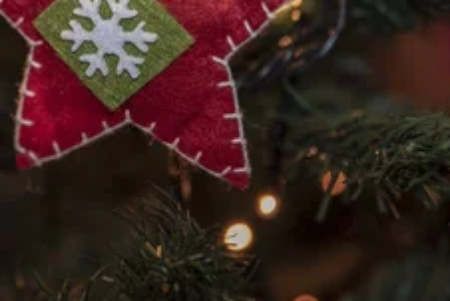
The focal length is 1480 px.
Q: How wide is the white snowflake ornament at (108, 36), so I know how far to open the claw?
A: 2.3 centimeters
